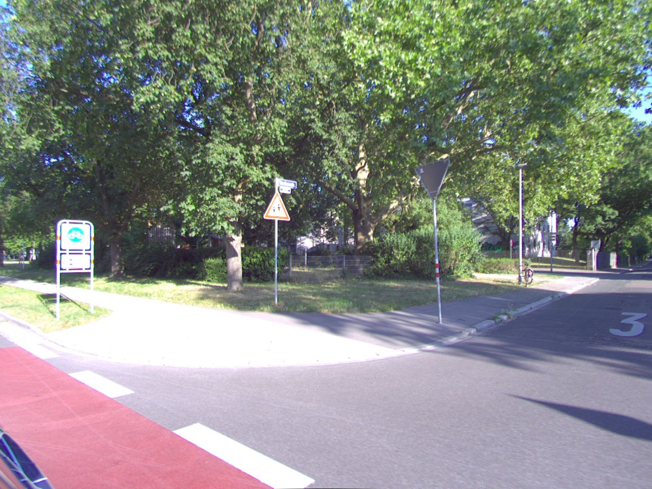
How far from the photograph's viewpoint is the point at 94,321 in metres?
9.64

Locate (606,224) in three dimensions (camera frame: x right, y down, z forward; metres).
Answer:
(29.56, -2.04, 42.67)

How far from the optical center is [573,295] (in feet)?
51.7

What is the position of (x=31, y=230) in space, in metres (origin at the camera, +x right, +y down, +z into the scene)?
(-25.02, -1.18, 34.63)

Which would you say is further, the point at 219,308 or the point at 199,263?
the point at 199,263

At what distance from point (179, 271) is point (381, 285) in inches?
398

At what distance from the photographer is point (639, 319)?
941cm

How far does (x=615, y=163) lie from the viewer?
21176mm

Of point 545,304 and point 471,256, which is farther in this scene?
point 471,256

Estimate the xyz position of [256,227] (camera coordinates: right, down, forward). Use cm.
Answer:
(-241, -58, 1403)

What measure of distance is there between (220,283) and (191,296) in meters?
4.10

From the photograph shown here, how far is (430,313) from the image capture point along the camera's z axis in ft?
33.1

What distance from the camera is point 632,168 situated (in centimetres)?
3996

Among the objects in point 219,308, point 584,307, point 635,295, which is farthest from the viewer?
point 635,295

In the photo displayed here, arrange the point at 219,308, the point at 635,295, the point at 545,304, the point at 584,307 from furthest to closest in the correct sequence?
the point at 635,295 → the point at 545,304 → the point at 584,307 → the point at 219,308

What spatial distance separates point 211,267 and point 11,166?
1620 cm

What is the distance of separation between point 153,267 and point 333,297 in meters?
12.5

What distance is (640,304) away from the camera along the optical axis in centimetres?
1236

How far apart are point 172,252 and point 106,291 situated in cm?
462

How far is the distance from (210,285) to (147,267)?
20.7 feet

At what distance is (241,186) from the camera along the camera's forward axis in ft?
42.9

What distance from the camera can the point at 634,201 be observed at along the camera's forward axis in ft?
144

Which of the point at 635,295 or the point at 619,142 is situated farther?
the point at 619,142
